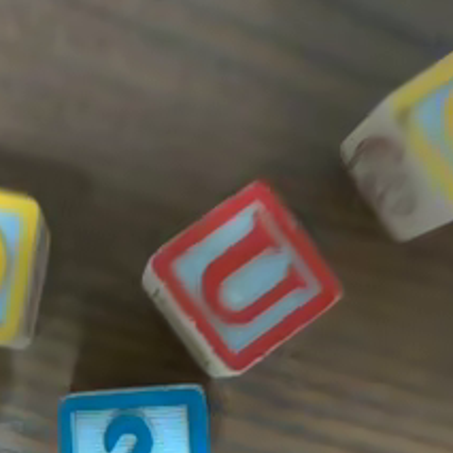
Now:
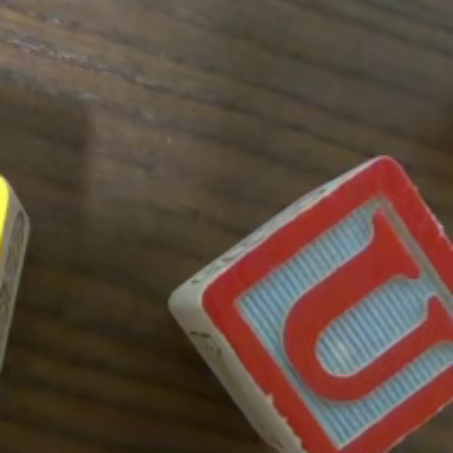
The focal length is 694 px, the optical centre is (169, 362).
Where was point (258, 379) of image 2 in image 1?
[186, 311]
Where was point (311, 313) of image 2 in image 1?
[216, 271]
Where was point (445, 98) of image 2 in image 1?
[325, 152]
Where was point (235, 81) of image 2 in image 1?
[184, 143]
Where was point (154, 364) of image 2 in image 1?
[133, 324]
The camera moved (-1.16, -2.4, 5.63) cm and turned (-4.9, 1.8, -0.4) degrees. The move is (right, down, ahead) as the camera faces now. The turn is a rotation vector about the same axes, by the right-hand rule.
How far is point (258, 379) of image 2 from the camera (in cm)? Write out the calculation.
Same point in image 1: (186, 311)
Lens distortion: small
With the camera's turn undone = (186, 311) rotated by (4.9, -1.8, 0.4) degrees = (165, 251)
Shift in y = 251 - 379 = -128 px
Pixels from centre = 251 - 362 = -111 px
Depth = (focal length * move down - pixels from centre * move ahead) / shift = (694 * (-2.4) - (-111) * 5.63) / (-128) = (-1665.6 - (-624.93)) / (-128) = -1040.67 / (-128) = 8.1 cm
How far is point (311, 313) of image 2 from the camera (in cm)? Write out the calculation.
Same point in image 1: (216, 271)
Lens distortion: small
With the camera's turn undone = (216, 271) rotated by (4.9, -1.8, 0.4) degrees = (196, 210)
Shift in x = 196 - 311 = -115 px
Pixels from centre = 196 - 169 = 27 px
Depth = (focal length * move right - pixels from centre * move ahead) / shift = (694 * (-1.16) - 27 * 5.63) / (-115) = (-805.04 - 152.01) / (-115) = -957.05 / (-115) = 8.3 cm
